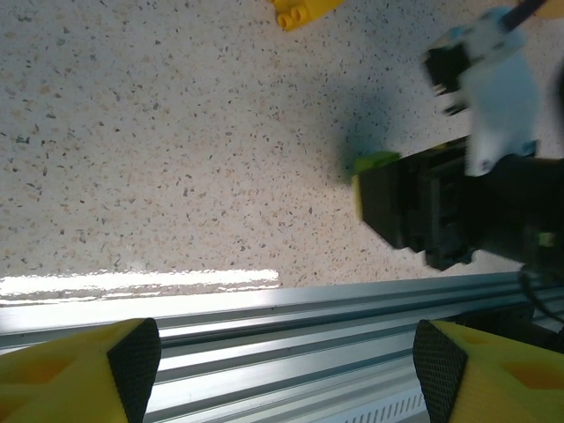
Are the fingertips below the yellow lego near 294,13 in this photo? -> Yes.
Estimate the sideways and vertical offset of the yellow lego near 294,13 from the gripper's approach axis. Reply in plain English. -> Aligning the claw with the yellow lego near 294,13 in the gripper's frame takes 3 millimetres to the right and 86 millimetres up.
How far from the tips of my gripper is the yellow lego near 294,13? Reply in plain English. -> The yellow lego near 294,13 sits 194 millimetres from the gripper's fingertips.
